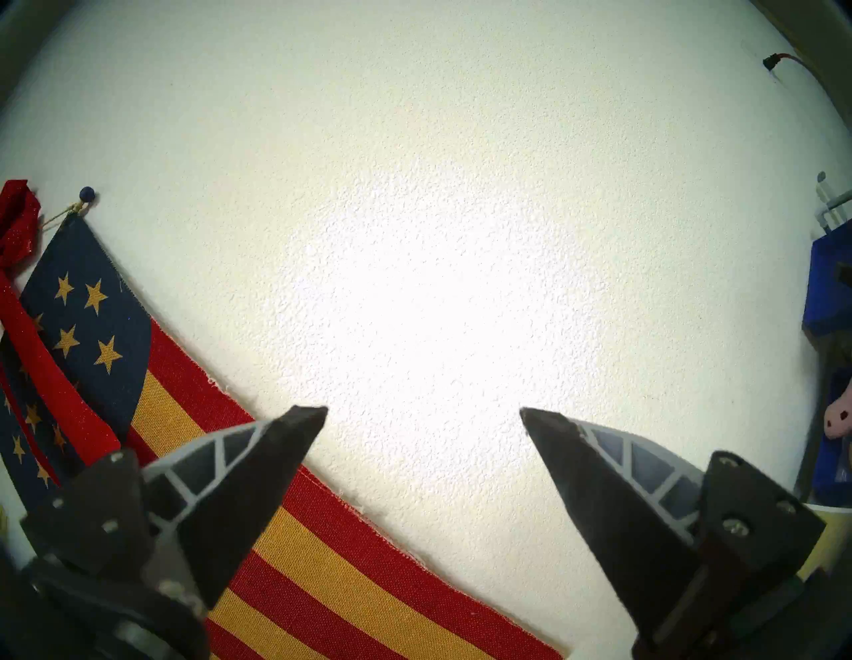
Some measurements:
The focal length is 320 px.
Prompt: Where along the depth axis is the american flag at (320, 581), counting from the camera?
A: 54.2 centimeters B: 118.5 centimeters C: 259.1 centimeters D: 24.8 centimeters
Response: D

